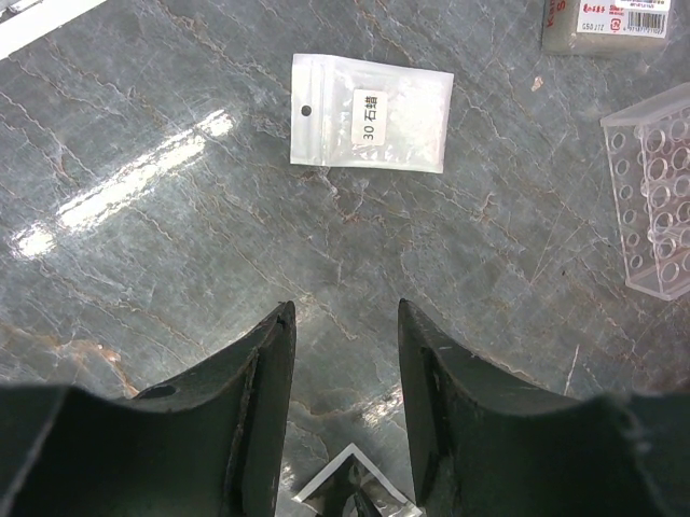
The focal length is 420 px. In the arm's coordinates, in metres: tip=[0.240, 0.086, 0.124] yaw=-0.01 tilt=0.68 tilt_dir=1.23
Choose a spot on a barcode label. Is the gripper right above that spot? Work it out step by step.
Barcode label: at (643, 22)
Going straight down, the gripper lands at: (299, 251)
Error right in the image: about 0.200 m
Error up in the image: about 0.133 m
Image right, in the arm's axes = (cos(yaw), sin(yaw)) = (cos(-0.01), sin(-0.01)) = (1.000, -0.010)
Image up, in the arm's axes = (-sin(yaw), cos(yaw)) = (0.010, 1.000)
Move = error right * image right + error up * image up = 0.200 * (1.000, -0.010) + 0.133 * (0.010, 1.000) = (0.201, 0.131) m
New position = tip + move = (0.240, 0.086) + (0.201, 0.131) = (0.441, 0.217) m
Length of the move = sqrt(0.201^2 + 0.131^2) = 0.240 m
Lined up (within 0.02 m)? 0.240 >= 0.02, so no
